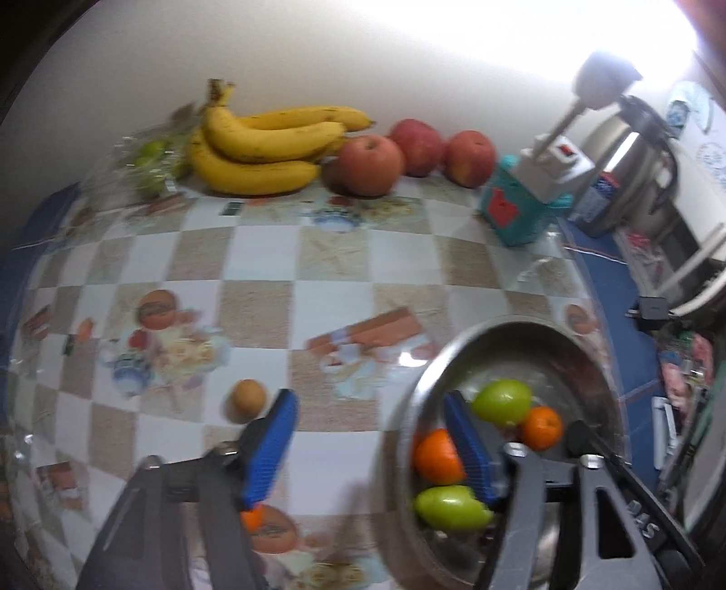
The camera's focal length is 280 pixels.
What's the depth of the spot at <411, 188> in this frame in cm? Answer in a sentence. The spot at <411, 188> lies at roughly 31.2 centimeters from the camera.
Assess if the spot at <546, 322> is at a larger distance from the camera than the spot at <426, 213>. nope
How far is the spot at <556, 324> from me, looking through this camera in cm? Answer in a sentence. The distance between the lens and the spot at <556, 324> is 21.4 centimeters.
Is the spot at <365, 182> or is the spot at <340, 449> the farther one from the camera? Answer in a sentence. Of the spot at <365, 182> and the spot at <340, 449>, the more remote from the camera is the spot at <365, 182>.
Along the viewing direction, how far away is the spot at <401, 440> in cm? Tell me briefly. The depth of the spot at <401, 440> is 16.0 centimeters.
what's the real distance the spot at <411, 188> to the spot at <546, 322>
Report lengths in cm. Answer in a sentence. The spot at <411, 188> and the spot at <546, 322> are 21.9 centimeters apart.
